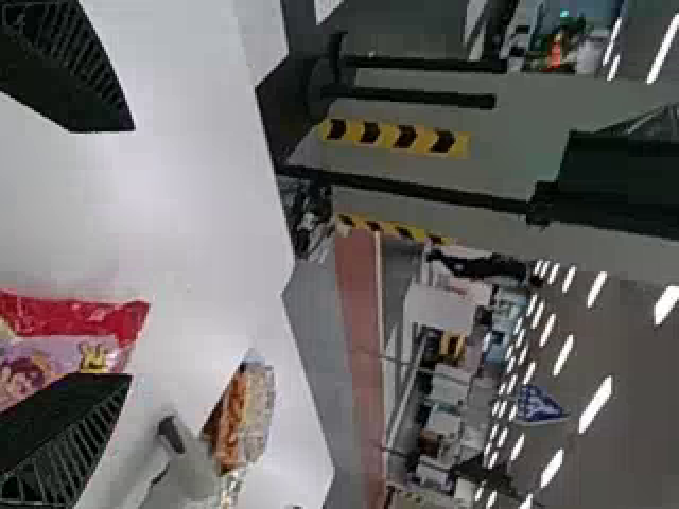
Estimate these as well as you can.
Please report the distance between the lens and the surface at x=633, y=196.
Answer: 1.44 metres
What's the distance to the surface at x=376, y=240 from the camera position?
Answer: 4.27 metres
Please report the distance between the lens and the surface at x=213, y=43.
Answer: 0.46 metres
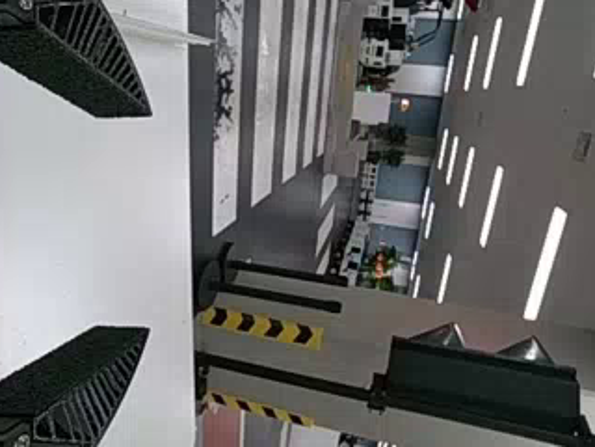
Please report the distance between the lens and the surface at x=454, y=235.
Answer: 8.60 metres
What's the distance to the surface at x=519, y=336 from the camera position?
Answer: 2.70 metres
Please report the distance between the lens and the surface at x=277, y=144.
Answer: 3.80 metres
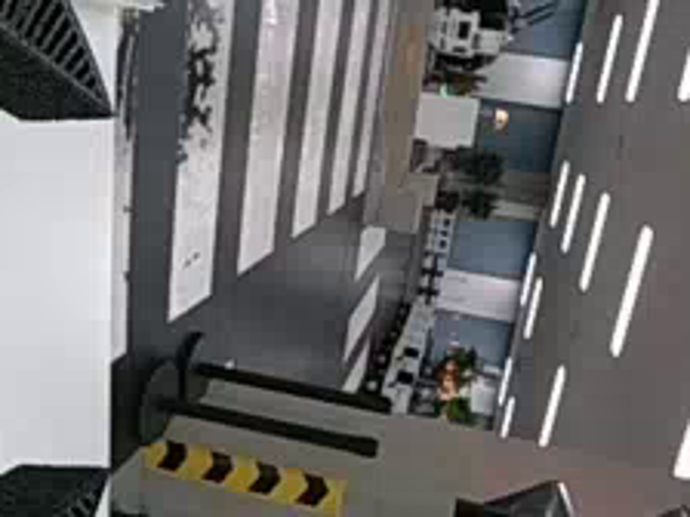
Please report the distance between the lens and the surface at x=688, y=247.
Answer: 4.99 metres
What's the distance to the surface at x=315, y=20 from the camera position?
Answer: 3.85 metres
Please report the distance between the lens and the surface at x=380, y=327.
Answer: 10.24 metres
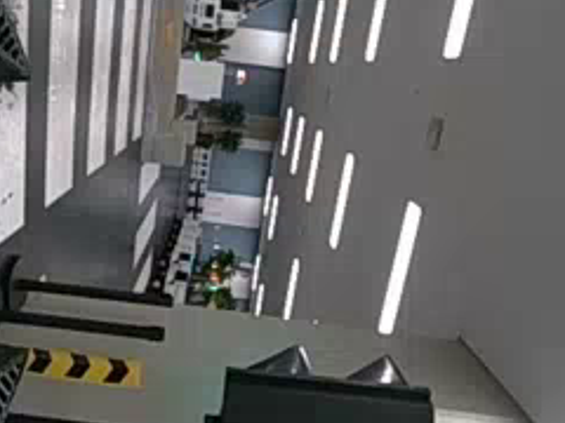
Please report the distance between the lens and the surface at x=533, y=353.
Answer: 2.70 metres
What's the distance to the surface at x=559, y=170 from the camera position?
Answer: 2.69 metres
Please report the distance between the lens and the surface at x=401, y=191.
Answer: 4.78 metres
